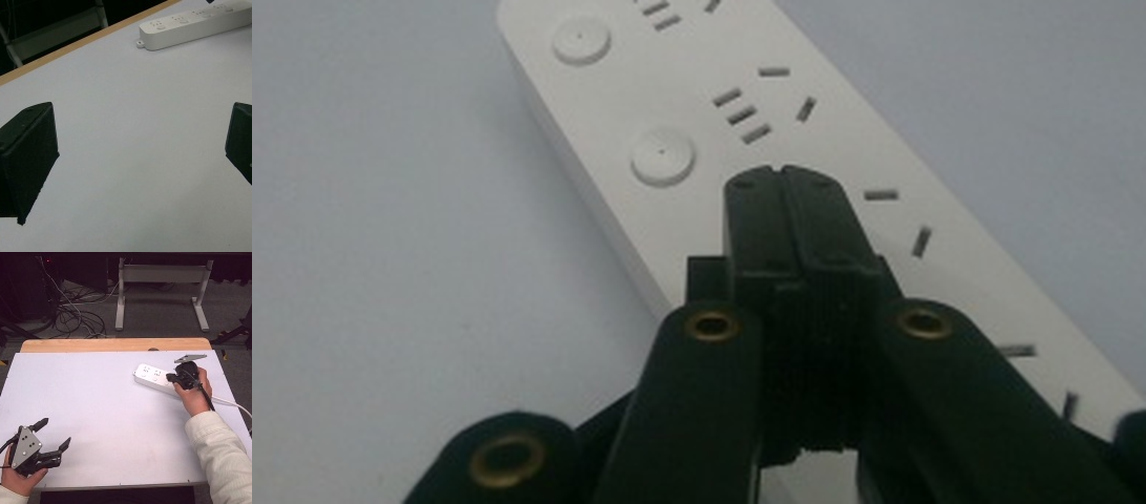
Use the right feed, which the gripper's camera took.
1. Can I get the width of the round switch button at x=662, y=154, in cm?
1.4
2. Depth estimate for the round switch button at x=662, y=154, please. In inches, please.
5.8
